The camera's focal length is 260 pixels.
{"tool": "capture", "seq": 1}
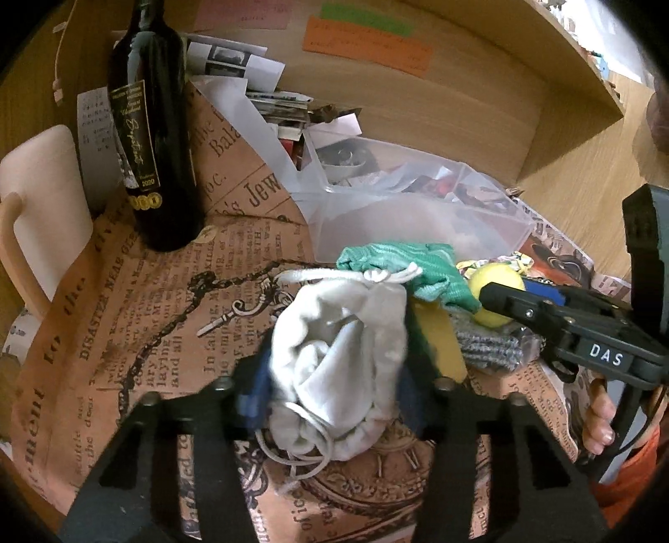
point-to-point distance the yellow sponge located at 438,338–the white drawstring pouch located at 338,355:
0.074 meters
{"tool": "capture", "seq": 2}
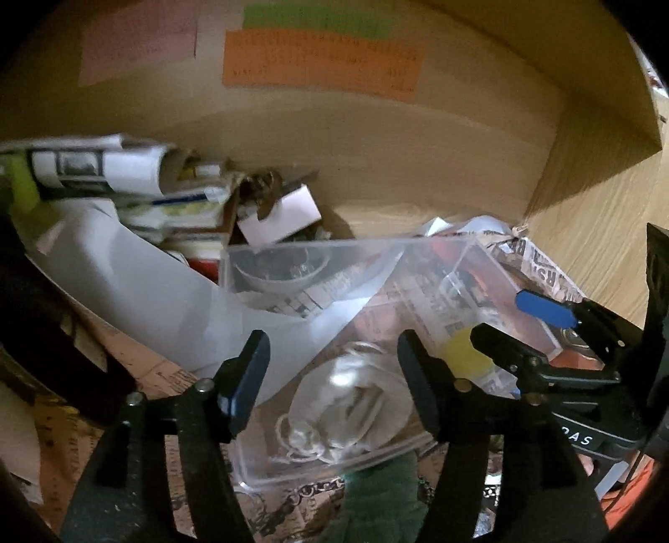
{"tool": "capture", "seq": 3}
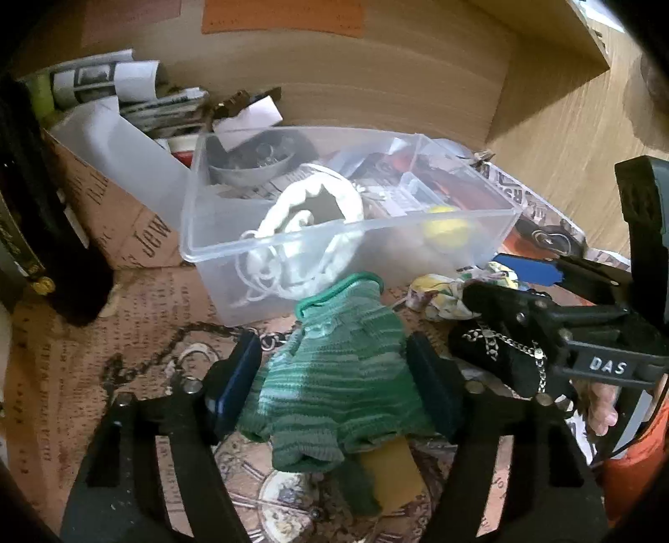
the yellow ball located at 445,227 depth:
0.157 meters
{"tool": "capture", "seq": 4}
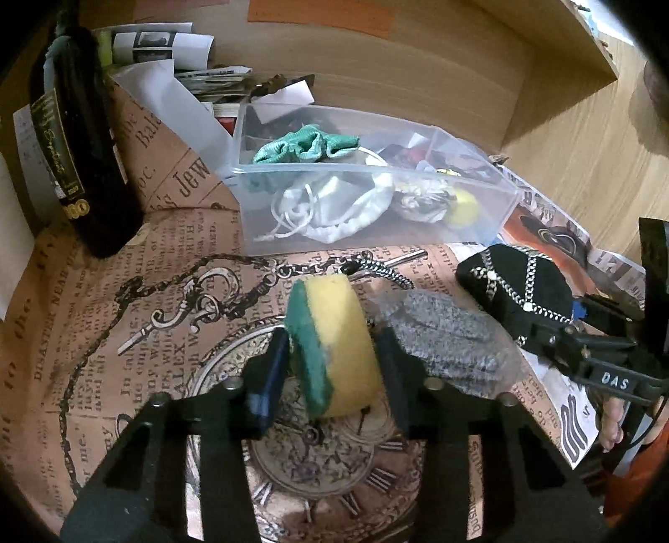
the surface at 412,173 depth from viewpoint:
0.154 meters
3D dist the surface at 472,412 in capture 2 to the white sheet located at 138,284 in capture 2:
0.196 meters
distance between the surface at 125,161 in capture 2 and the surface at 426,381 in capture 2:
0.187 meters
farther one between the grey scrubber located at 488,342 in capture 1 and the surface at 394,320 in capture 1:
The grey scrubber located at 488,342 in capture 1
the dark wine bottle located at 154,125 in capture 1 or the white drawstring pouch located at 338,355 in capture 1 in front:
The white drawstring pouch
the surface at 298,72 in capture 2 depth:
0.195 meters
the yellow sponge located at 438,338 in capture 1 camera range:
0.135 meters
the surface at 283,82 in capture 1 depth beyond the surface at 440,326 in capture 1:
0.170 meters
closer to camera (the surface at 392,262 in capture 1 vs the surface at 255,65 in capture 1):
The surface at 392,262 in capture 1
